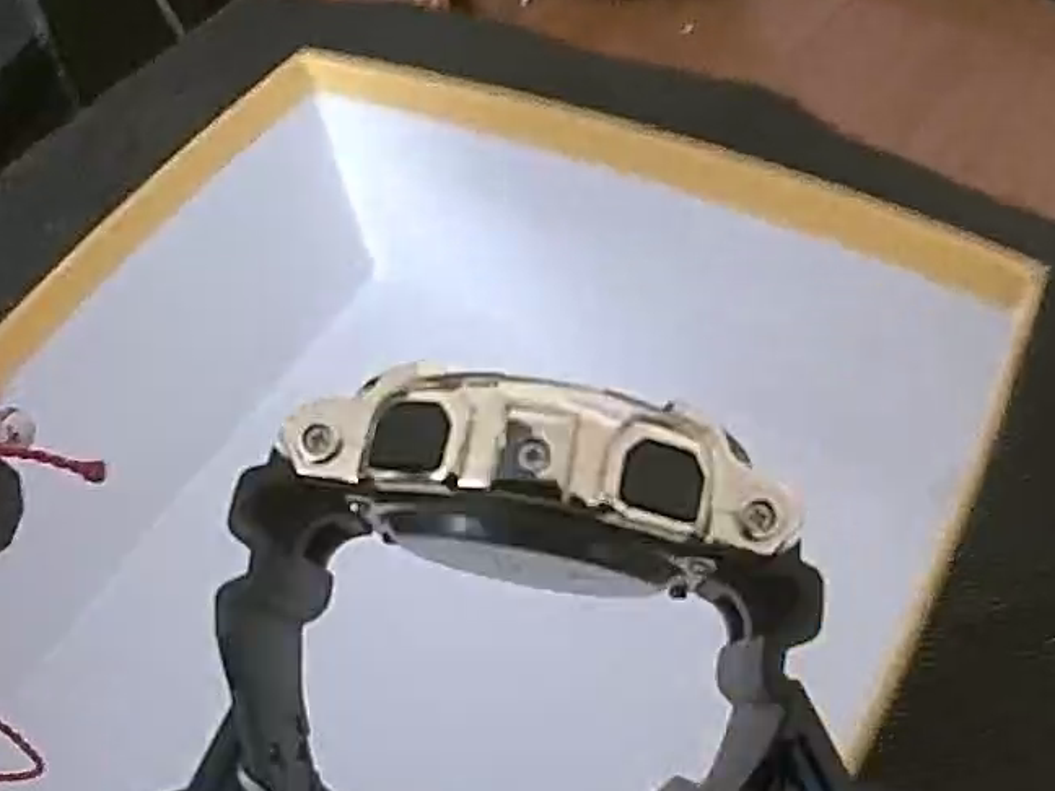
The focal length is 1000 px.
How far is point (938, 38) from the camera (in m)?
1.204
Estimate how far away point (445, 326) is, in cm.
37.1
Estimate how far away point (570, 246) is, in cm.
31.3
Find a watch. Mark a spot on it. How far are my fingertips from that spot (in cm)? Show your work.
Where the fingertips would meet: pixel (533, 739), depth ≈ 12.9 cm
Watch: pixel (577, 489), depth ≈ 9.3 cm
Ahead = object depth − fingertip depth = 9.3 − 12.9 = -3.6 cm
Right of the fingertips ≈ 0.4 cm
Down from the fingertips ≈ -3.4 cm
Straight-line distance = √(ahead² + right² + down²) = √((-3.6)² + 0.4² + (-3.4)²) = 5.0 cm
